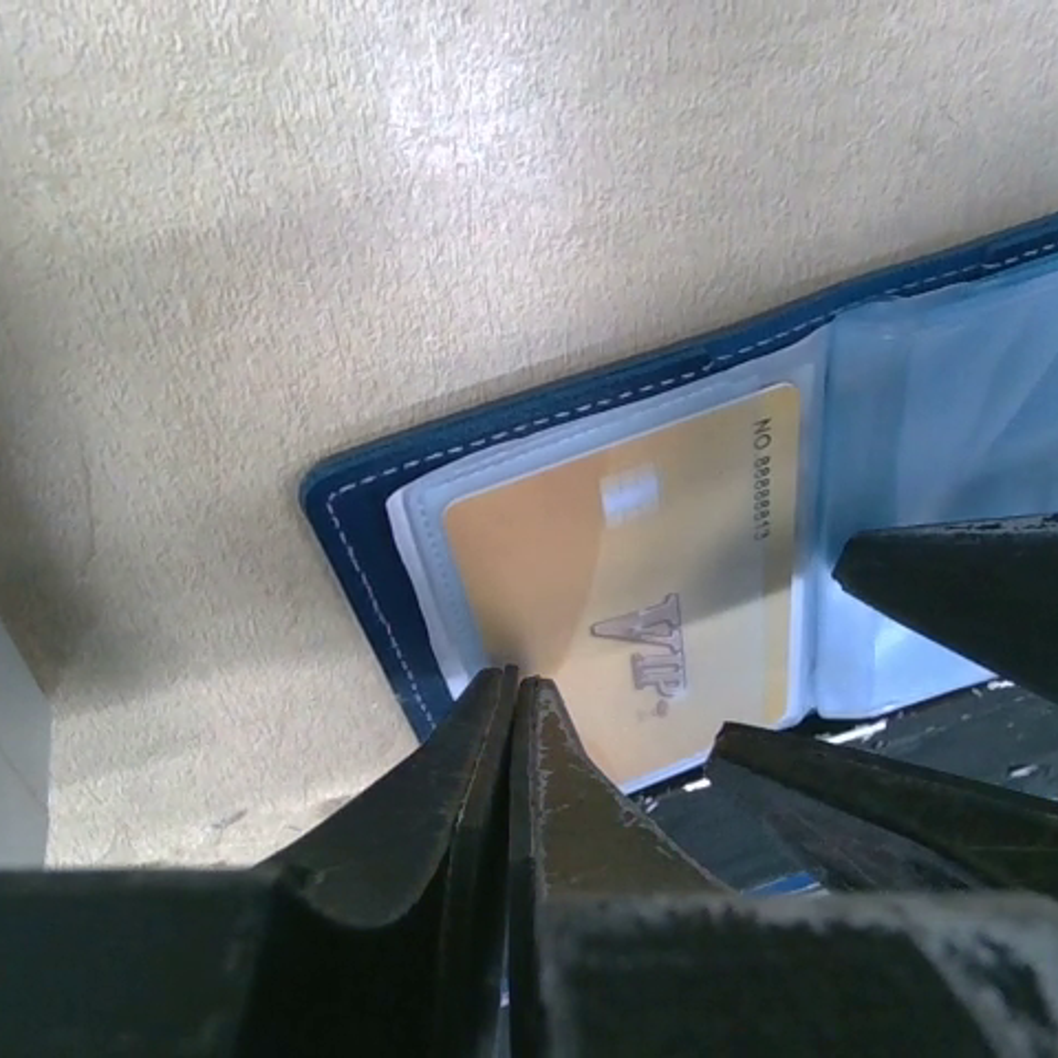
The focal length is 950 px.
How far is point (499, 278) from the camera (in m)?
0.117
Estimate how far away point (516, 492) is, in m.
0.131
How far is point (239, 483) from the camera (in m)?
0.125
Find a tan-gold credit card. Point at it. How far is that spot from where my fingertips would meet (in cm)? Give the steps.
Where the fingertips would meet: at (517, 693), depth ≈ 14.8 cm
Tan-gold credit card: at (620, 552), depth ≈ 14.4 cm
Ahead = object depth − fingertip depth = 14.4 − 14.8 = -0.4 cm
Right of the fingertips ≈ 1.6 cm
Down from the fingertips ≈ -2.2 cm
Straight-line distance = √(ahead² + right² + down²) = √((-0.4)² + 1.6² + (-2.2)²) = 2.7 cm
